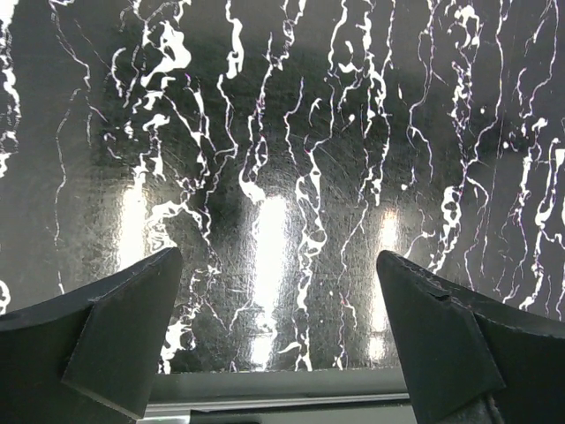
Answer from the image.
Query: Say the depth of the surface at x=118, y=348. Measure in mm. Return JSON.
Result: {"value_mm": 95}
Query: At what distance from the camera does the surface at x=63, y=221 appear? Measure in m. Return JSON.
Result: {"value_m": 0.285}
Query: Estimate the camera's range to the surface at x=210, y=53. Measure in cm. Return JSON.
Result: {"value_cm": 30.2}
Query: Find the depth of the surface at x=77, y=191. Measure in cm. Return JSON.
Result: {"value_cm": 28.6}
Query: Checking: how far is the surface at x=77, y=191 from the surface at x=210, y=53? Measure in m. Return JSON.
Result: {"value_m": 0.165}
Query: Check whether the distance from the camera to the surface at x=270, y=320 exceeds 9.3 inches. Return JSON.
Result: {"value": true}
